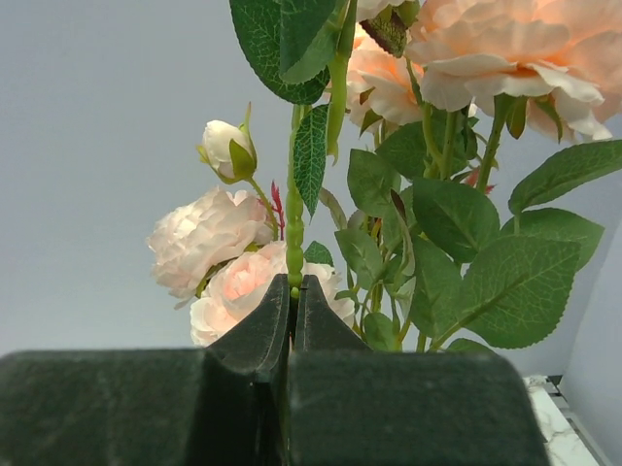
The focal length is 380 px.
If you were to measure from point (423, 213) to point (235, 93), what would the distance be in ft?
1.121

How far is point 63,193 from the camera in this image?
477 millimetres

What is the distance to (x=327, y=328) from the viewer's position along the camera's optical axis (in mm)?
92

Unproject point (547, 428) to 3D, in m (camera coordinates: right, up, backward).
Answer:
(0.341, -0.282, -0.549)

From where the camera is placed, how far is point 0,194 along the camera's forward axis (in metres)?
0.474

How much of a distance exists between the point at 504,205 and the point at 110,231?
0.526 meters

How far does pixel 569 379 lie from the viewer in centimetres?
63.0

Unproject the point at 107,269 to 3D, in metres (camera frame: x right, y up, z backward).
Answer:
(-0.287, -0.048, -0.528)

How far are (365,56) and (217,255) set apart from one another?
127 millimetres

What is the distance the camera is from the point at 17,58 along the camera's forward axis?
408mm

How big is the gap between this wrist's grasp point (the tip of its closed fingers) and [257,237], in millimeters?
62

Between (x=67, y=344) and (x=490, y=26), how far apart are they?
679 mm

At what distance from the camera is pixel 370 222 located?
0.726 ft

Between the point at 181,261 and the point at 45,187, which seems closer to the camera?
the point at 181,261

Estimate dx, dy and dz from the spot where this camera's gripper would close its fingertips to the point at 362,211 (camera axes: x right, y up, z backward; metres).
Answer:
(0.033, 0.033, -0.066)

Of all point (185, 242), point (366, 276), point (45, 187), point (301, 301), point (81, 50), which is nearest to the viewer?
point (301, 301)

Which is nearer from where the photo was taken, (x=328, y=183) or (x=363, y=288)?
(x=363, y=288)

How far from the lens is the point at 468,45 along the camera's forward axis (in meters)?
0.125

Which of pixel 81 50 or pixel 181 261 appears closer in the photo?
pixel 181 261

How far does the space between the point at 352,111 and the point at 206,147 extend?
0.284ft

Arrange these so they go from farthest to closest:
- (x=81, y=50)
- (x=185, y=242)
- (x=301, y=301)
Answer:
(x=81, y=50)
(x=185, y=242)
(x=301, y=301)

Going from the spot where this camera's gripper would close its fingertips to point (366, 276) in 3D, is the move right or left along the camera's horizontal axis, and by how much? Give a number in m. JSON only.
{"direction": "right", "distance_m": 0.036}

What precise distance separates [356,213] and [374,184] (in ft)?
0.076

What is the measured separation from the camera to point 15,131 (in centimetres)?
44.1

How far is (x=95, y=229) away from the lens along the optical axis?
500mm

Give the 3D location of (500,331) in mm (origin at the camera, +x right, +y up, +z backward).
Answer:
(66, -34, -135)

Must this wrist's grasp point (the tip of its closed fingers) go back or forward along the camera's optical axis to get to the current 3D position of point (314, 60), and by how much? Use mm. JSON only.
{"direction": "back", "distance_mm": 57}
